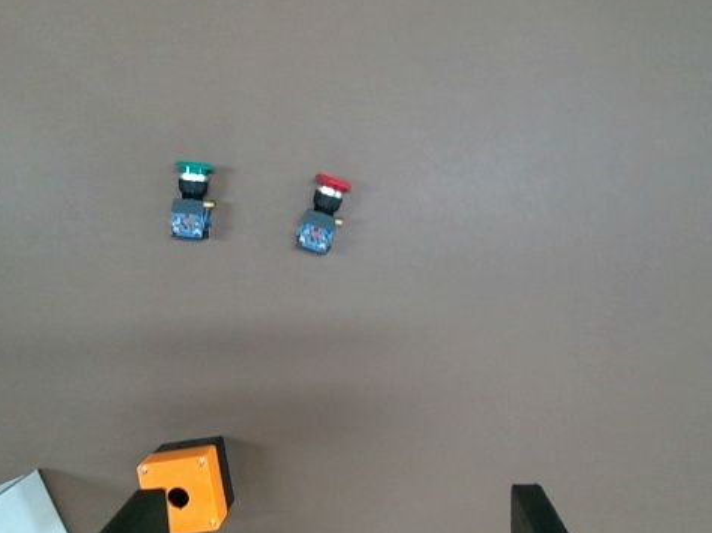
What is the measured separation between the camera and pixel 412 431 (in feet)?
2.07

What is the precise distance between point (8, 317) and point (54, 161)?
18.0 centimetres

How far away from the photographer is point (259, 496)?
645mm

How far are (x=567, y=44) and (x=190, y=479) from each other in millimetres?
589

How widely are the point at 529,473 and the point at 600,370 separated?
13.8 centimetres

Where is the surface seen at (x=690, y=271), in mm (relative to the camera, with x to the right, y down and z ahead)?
(358, 5, 605)

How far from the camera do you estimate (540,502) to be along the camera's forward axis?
0.435 ft

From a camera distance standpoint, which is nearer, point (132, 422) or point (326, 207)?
point (326, 207)

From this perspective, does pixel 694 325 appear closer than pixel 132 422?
Yes

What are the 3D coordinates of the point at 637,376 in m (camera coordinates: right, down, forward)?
(0.306, 0.119, 0.614)

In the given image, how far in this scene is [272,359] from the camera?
0.64m

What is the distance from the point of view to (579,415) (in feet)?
2.04

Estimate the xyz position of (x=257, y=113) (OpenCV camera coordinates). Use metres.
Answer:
(-0.103, -0.161, 0.622)

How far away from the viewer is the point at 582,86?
60.1cm

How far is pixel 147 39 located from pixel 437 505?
592mm

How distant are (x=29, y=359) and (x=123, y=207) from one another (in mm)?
201

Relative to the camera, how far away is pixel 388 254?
62.2cm

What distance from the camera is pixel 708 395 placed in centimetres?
61.1

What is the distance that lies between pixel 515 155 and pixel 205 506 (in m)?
0.48

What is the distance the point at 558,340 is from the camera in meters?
0.62
